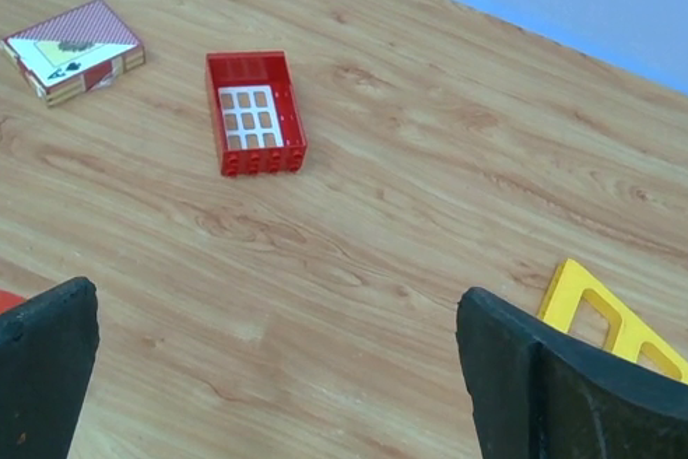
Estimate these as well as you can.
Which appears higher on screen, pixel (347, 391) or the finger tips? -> the finger tips
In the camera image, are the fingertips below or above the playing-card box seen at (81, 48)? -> below
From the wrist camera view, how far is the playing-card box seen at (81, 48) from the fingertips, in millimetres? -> 400 millimetres
